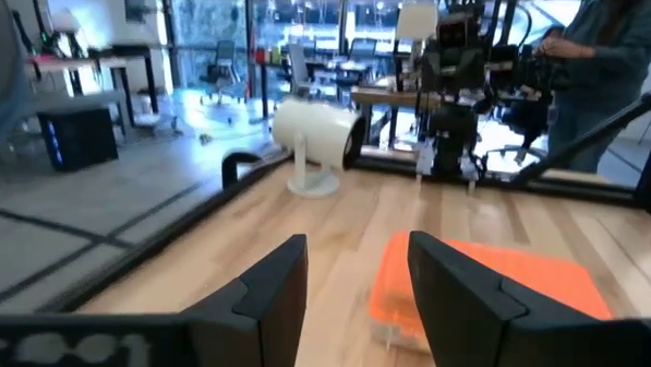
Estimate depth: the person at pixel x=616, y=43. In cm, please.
~144.3cm

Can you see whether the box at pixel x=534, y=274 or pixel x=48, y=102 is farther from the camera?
Pixel x=48, y=102

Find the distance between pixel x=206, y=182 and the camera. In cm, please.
~293.9cm

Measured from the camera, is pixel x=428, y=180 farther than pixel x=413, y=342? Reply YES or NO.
YES

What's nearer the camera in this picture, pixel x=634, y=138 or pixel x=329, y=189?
Pixel x=329, y=189

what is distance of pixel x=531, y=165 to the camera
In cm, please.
~71.3cm

